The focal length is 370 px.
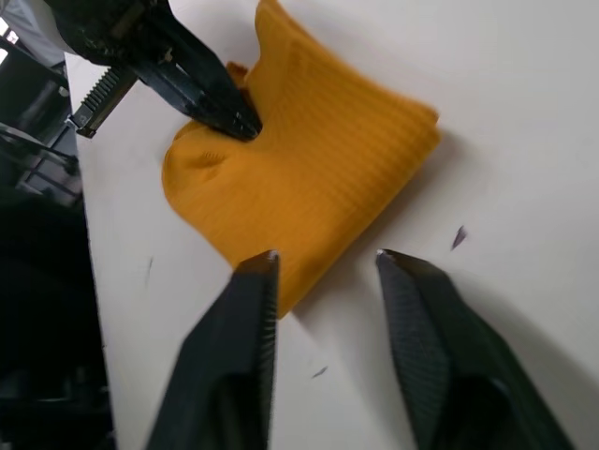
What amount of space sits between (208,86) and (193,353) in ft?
0.459

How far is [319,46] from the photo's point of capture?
5.62 inches

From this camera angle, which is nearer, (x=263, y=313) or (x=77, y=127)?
(x=263, y=313)

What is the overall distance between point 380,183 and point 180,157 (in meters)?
0.112

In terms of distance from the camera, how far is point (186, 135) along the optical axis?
193 mm

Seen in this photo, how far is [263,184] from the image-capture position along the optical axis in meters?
0.150

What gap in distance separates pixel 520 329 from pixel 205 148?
148 mm

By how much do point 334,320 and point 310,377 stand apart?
21 millimetres

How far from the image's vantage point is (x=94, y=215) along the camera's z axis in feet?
0.845

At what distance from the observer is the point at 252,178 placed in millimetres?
154

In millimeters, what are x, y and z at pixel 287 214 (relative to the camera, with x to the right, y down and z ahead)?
(-4, -3, 135)

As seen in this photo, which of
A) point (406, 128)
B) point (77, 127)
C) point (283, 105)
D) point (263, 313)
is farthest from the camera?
point (77, 127)

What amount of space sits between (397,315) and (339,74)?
0.090 m

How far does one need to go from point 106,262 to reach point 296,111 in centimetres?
15.9

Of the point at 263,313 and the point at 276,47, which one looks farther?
the point at 276,47

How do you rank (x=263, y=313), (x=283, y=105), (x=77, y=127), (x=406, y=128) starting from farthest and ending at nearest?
(x=77, y=127)
(x=283, y=105)
(x=406, y=128)
(x=263, y=313)

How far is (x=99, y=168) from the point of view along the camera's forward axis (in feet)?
0.918

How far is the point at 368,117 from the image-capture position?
0.122 metres

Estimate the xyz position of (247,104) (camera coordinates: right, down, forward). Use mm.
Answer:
(-24, -56, 175)

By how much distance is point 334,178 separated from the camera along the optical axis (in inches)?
4.96

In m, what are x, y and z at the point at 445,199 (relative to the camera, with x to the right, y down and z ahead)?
(0.049, -0.008, 0.121)

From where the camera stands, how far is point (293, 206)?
13.5 centimetres

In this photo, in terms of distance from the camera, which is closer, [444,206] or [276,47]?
[444,206]
